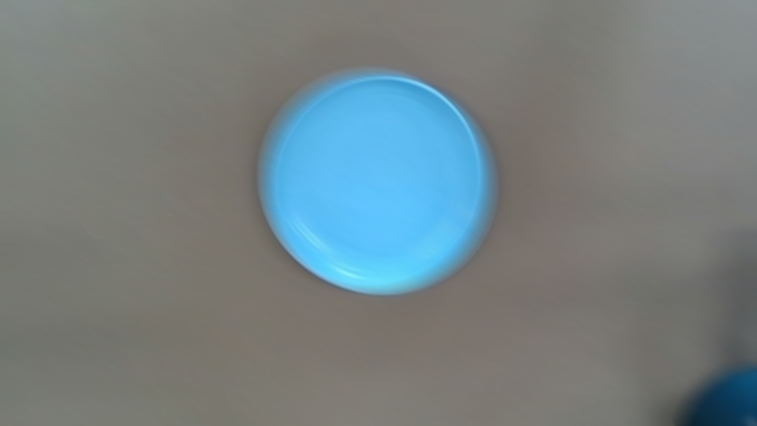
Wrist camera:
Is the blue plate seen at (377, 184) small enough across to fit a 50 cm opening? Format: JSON {"value": true}
